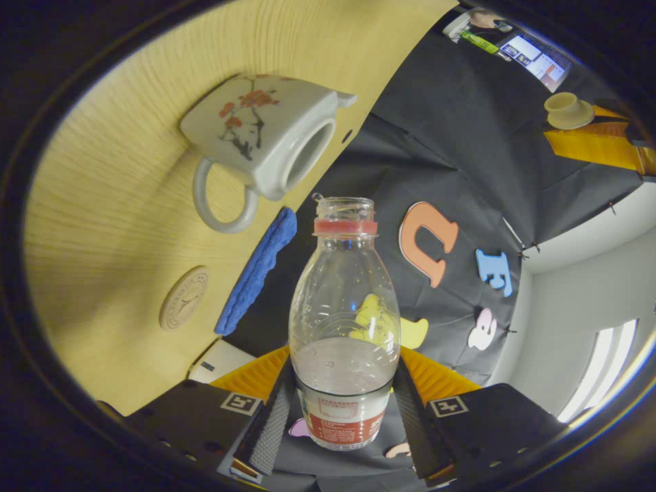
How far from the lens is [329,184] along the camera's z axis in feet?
2.41

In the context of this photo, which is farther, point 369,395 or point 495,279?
point 495,279

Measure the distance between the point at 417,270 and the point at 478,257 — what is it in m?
0.45

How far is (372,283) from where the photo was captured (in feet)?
0.34

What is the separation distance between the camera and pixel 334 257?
10.9 cm

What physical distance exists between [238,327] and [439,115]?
1185 mm

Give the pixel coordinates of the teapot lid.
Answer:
(565,109)

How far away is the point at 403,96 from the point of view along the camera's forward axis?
67.1 cm

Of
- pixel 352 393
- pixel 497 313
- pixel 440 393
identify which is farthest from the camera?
pixel 497 313

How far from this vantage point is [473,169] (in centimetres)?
85.3

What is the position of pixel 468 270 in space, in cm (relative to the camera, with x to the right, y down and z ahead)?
(65.9, 12.8, 87.0)

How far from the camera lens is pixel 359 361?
9.3 cm

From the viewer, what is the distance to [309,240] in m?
0.68

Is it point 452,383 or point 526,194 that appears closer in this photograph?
point 452,383

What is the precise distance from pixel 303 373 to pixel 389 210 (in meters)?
0.75

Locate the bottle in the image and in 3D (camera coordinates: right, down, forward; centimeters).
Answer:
(346, 301), at (0.9, 3.0, 9.9)

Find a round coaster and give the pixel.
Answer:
(184,298)

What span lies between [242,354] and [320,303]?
58.2cm

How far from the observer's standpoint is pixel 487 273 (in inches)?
35.99

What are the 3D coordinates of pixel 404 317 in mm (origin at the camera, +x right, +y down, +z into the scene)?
(269, 291, 709)
